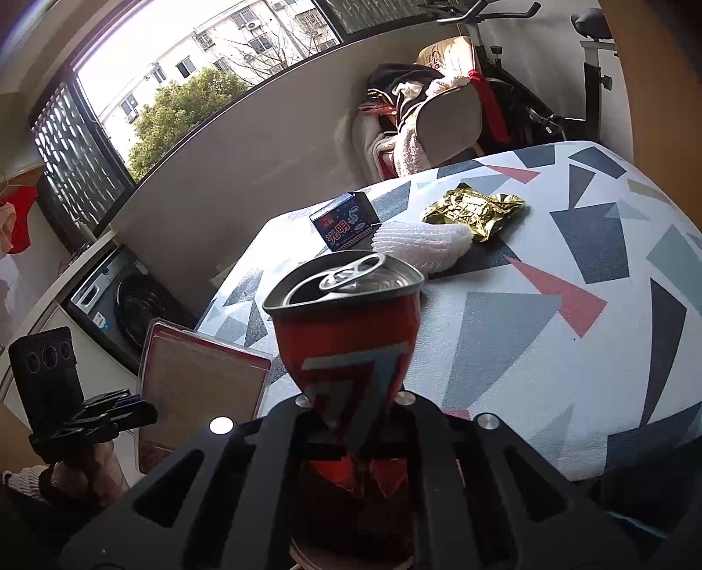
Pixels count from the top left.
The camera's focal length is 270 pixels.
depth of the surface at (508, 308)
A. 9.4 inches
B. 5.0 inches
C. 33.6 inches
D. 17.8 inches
A
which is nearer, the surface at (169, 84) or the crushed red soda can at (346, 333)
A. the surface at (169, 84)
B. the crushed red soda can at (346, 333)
B
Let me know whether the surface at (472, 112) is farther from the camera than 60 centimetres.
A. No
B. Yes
B
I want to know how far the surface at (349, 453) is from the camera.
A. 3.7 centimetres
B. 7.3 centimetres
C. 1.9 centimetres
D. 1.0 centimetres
B
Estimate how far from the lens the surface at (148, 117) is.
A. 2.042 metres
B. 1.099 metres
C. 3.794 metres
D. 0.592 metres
C
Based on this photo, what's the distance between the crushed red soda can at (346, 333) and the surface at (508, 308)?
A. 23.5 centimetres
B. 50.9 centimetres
A
